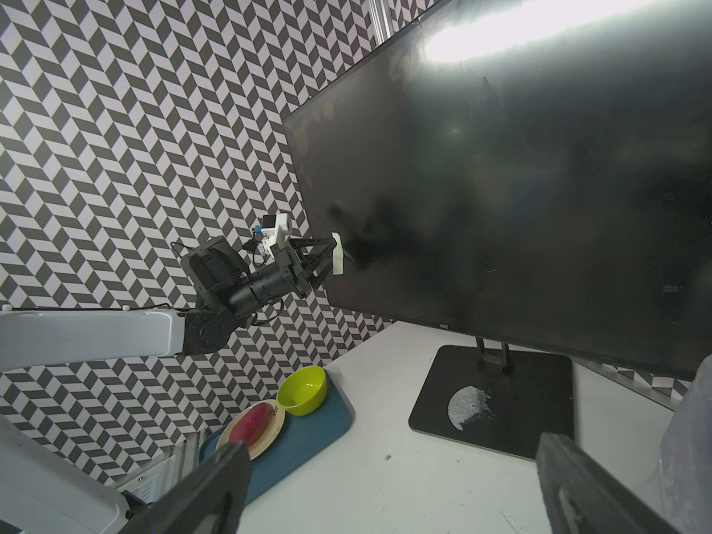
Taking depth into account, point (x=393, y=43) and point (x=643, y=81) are 236 mm apart.
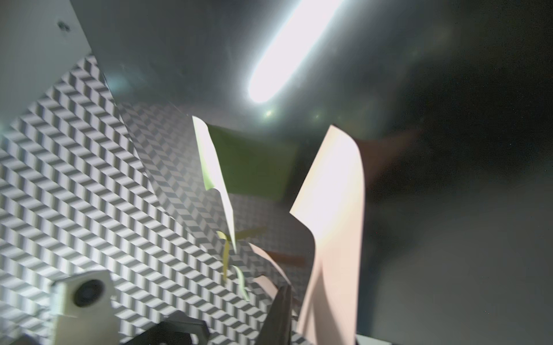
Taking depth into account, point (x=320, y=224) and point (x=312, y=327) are 70 mm apart.
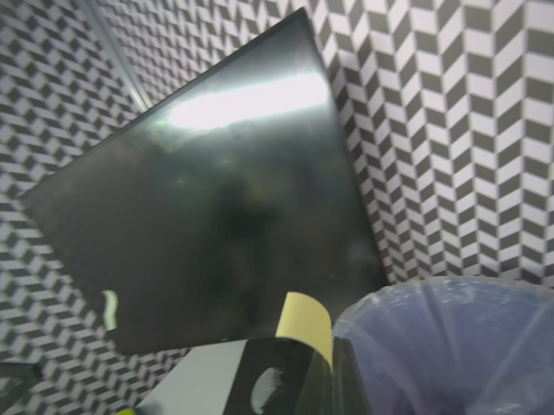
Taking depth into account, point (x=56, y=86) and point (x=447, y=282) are 844 mm apart.
